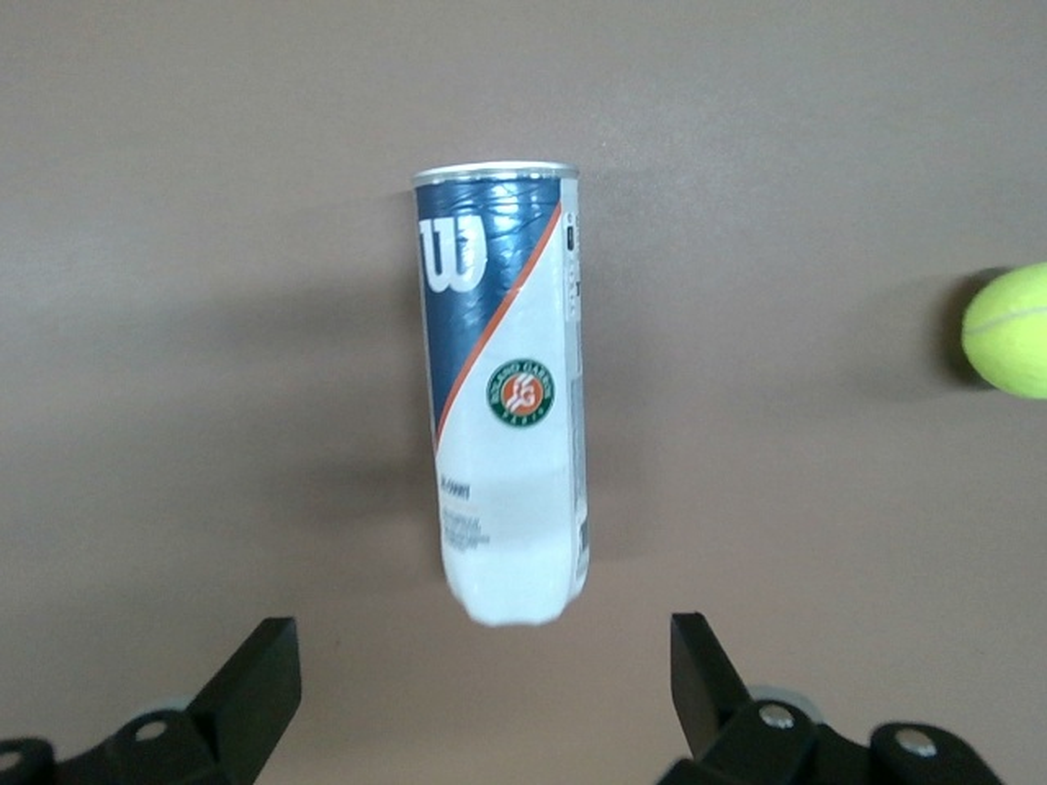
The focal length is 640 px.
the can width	68 mm
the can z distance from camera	273 mm
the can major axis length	207 mm
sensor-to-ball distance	296 mm
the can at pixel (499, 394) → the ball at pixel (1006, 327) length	242 mm
